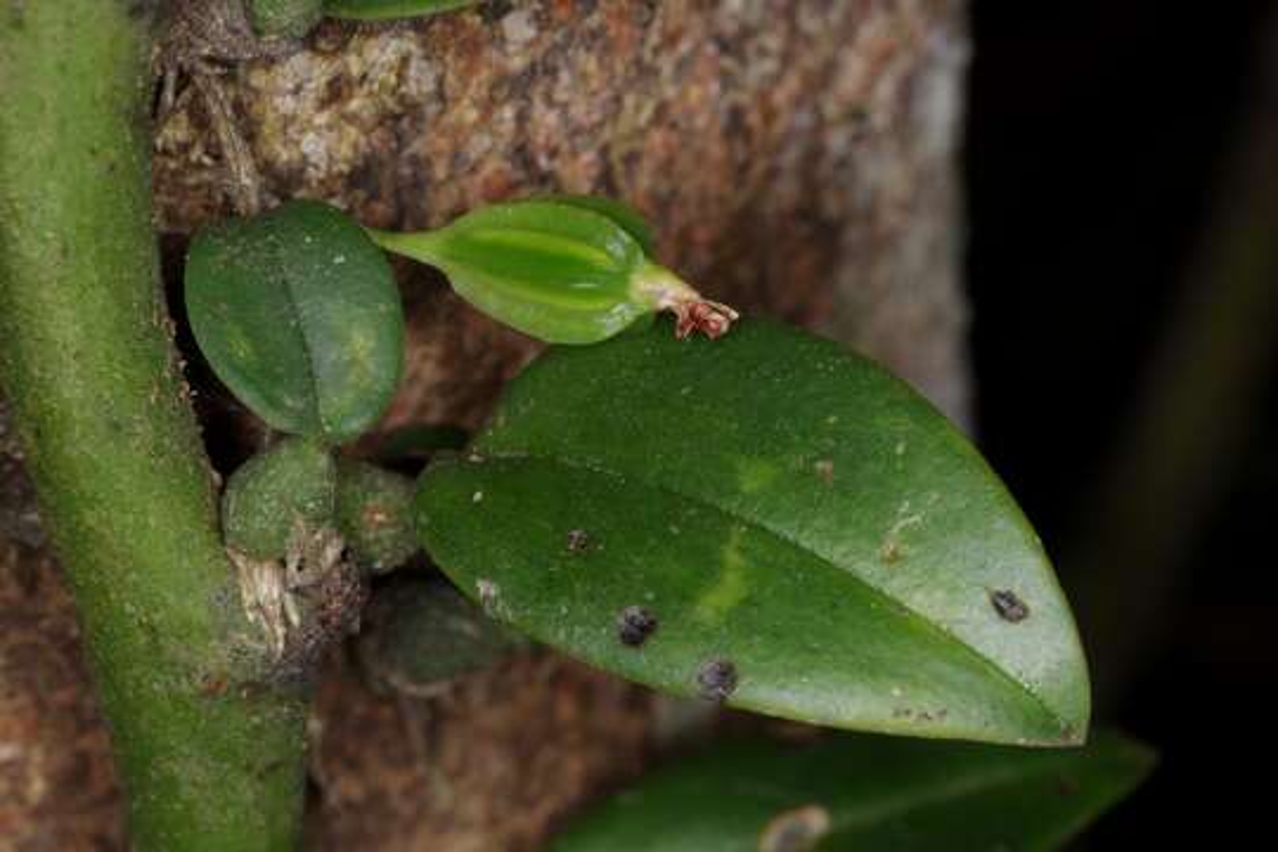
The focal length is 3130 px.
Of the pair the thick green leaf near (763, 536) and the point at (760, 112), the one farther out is the point at (760, 112).
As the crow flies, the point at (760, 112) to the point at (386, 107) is 3 centimeters.
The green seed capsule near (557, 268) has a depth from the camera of 15 centimeters.
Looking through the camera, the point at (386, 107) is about 16 centimeters away.
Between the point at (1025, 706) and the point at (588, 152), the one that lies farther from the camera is the point at (588, 152).
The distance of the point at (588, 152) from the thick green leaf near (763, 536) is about 3 centimeters.
